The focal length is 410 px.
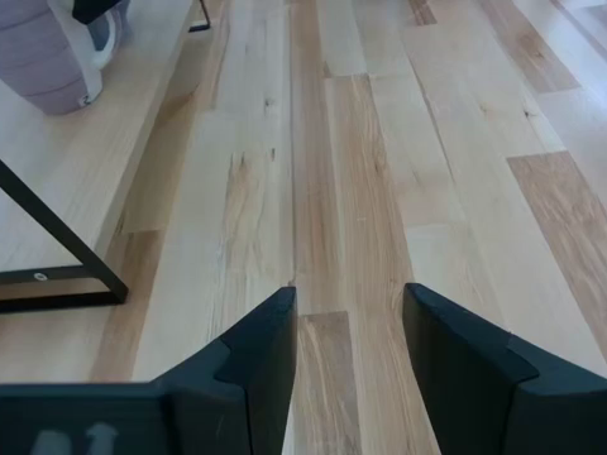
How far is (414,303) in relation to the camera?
0.094 m

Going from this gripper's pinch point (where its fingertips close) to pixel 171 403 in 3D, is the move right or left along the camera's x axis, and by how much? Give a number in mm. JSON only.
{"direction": "left", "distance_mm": 23}

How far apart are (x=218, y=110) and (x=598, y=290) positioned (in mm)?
344

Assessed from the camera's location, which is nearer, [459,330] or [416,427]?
[459,330]

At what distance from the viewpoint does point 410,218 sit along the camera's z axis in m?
0.287

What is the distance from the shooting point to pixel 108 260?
302mm

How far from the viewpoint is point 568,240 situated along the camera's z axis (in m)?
0.257

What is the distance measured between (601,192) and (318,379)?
230 millimetres

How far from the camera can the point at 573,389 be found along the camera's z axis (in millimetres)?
54

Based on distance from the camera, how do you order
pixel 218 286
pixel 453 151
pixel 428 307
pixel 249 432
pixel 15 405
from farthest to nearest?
pixel 453 151 → pixel 218 286 → pixel 428 307 → pixel 249 432 → pixel 15 405

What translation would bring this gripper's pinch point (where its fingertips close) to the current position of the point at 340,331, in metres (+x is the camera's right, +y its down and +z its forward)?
(0.010, 0.041, 0.132)

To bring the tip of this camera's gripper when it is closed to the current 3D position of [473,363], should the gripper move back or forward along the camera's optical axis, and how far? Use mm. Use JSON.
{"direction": "back", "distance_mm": 42}

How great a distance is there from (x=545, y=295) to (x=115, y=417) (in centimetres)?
25.6

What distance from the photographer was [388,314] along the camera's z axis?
24.4 centimetres

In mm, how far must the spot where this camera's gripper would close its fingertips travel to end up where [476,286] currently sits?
166

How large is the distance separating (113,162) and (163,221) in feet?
0.185

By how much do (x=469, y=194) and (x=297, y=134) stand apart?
155 mm

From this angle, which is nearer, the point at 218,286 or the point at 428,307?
the point at 428,307

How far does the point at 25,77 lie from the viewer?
1.055 feet

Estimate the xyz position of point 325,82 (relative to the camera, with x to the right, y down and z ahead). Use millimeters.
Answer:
(22, -144, 410)

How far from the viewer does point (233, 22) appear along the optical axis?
20.78 inches

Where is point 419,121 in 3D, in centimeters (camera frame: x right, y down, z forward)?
(10.0, -9.1, 35.2)

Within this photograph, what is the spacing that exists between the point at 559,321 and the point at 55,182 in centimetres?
34.2

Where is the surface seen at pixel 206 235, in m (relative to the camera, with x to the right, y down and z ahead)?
(-0.071, 0.006, 0.305)

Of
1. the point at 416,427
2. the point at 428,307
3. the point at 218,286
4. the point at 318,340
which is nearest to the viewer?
the point at 428,307

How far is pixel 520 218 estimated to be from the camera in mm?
273

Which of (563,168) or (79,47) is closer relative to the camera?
(563,168)
